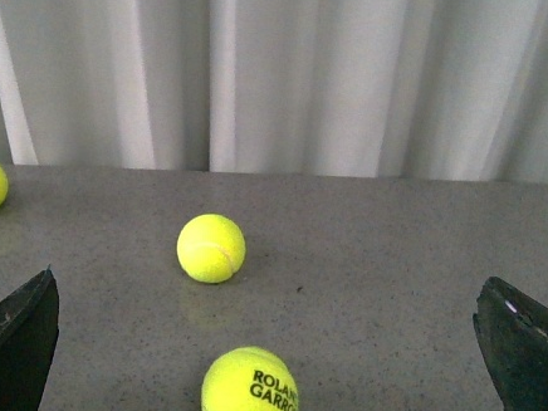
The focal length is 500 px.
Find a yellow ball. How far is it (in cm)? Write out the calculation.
Location: (249, 392)
Endpoints: (201, 399), (298, 399)
Span in pixels = 298 - 201 = 97 px
Actual span ~ 6.6 cm
Distance from the camera = focal length * actual span / span in pixels = 500 * 6.6 / 97 = 34.0 cm
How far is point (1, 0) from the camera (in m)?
0.575
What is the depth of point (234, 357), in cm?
35.0
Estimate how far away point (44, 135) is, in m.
0.690
